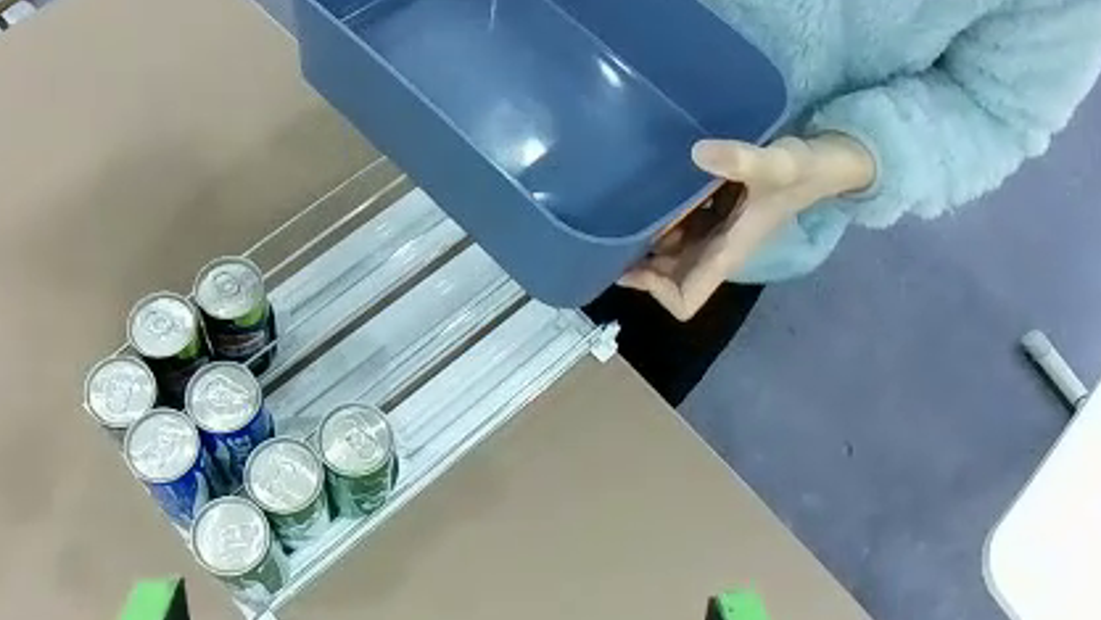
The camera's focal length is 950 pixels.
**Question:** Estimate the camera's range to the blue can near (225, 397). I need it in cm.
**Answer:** around 62.6 centimeters

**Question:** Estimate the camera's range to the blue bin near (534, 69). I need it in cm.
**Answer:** around 64.1 centimeters

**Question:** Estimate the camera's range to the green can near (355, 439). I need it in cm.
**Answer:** around 61.9 centimeters

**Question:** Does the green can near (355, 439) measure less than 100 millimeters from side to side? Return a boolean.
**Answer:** true

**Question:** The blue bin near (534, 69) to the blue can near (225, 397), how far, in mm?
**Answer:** around 309 millimeters

